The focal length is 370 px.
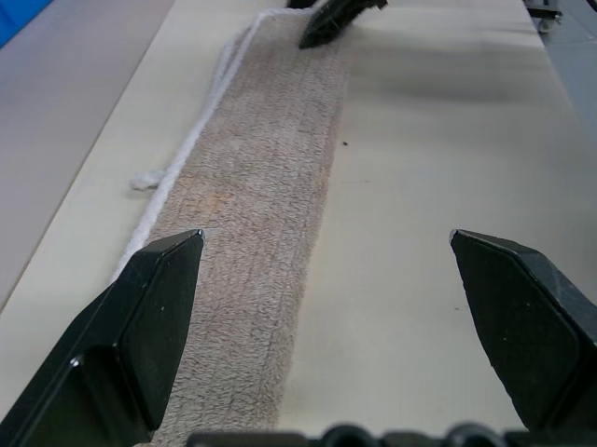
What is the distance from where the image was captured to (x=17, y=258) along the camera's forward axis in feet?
0.743

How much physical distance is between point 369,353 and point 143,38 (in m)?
0.364

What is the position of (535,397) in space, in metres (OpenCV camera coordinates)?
(0.045, 0.033, 0.069)

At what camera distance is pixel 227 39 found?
351mm

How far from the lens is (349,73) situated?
1.021ft

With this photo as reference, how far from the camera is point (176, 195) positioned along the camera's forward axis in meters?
0.240

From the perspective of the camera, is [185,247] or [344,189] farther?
[344,189]

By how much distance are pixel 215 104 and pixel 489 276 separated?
10.14 inches

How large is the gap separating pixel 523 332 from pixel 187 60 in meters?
0.346

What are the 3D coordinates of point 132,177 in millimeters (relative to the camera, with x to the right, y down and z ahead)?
(-114, -32, 254)

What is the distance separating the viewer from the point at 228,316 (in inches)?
7.49

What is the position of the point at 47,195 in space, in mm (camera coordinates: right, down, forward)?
(-174, -20, 254)

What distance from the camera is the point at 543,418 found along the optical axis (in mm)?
67

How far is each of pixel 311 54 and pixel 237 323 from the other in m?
0.249

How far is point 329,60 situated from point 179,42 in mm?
150

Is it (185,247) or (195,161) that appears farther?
(195,161)

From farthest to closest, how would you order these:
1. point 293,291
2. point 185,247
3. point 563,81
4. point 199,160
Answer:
point 563,81 > point 199,160 > point 293,291 > point 185,247

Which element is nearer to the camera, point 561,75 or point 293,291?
point 293,291

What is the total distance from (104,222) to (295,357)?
0.150m

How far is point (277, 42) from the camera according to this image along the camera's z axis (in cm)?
34.2

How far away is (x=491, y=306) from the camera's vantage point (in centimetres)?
8.4

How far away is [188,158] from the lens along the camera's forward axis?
0.259 m

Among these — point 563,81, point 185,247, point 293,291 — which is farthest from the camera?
point 563,81
